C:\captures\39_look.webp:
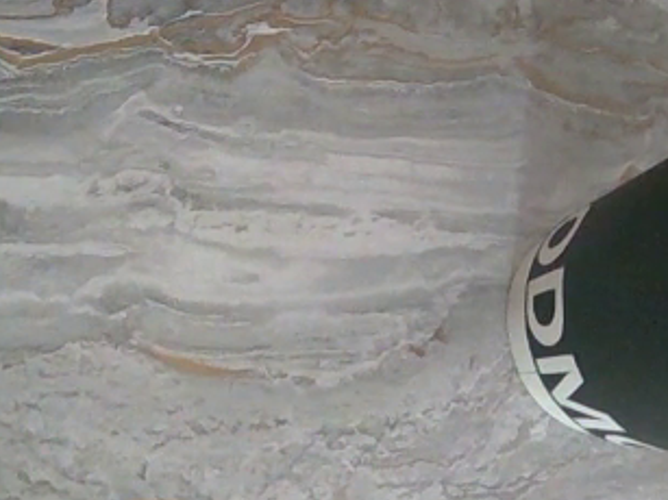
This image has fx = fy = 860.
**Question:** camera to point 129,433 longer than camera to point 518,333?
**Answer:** No

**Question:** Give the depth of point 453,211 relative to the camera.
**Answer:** Approx. 231 millimeters

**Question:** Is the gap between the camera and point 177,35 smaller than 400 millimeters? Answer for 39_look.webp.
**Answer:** Yes

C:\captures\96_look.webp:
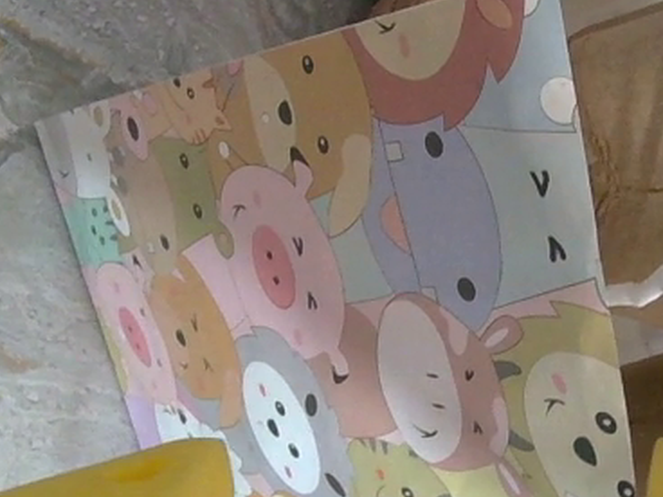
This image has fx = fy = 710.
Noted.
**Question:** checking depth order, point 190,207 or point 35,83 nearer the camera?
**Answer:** Point 190,207

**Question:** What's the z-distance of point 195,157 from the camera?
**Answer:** Approx. 241 millimeters

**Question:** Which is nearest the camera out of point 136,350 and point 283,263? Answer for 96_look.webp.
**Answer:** Point 283,263

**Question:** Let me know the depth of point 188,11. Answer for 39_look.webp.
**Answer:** Approx. 215 millimeters

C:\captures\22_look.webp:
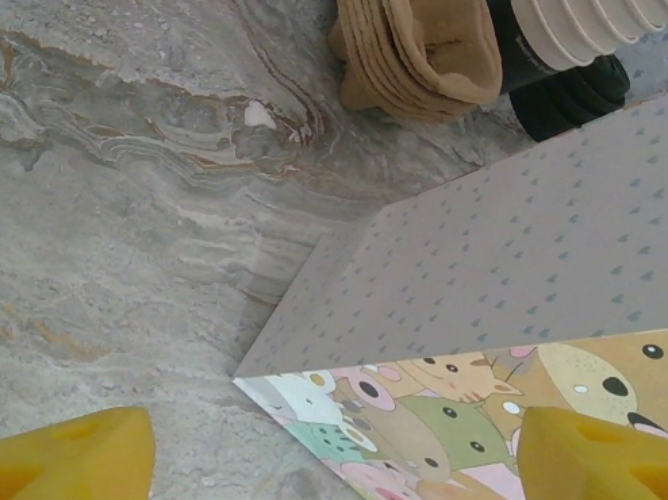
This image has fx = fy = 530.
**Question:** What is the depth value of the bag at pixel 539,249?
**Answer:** Approx. 169 millimeters

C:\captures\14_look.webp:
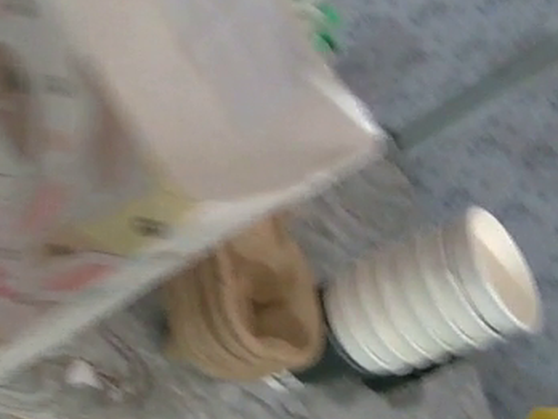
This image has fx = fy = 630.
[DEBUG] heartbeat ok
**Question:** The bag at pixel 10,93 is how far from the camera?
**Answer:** Approx. 141 millimeters

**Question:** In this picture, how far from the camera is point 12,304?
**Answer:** Approx. 161 millimeters

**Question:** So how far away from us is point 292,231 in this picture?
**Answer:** Approx. 659 millimeters

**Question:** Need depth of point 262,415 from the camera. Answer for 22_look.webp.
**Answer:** Approx. 279 millimeters

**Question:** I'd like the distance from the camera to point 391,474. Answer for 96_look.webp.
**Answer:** Approx. 202 millimeters

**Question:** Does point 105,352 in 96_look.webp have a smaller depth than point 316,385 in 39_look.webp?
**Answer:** No

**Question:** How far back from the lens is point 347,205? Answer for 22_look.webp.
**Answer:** Approx. 351 millimeters

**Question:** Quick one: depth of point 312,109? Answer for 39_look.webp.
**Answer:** Approx. 221 millimeters

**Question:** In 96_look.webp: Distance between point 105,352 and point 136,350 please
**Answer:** Approx. 43 millimeters

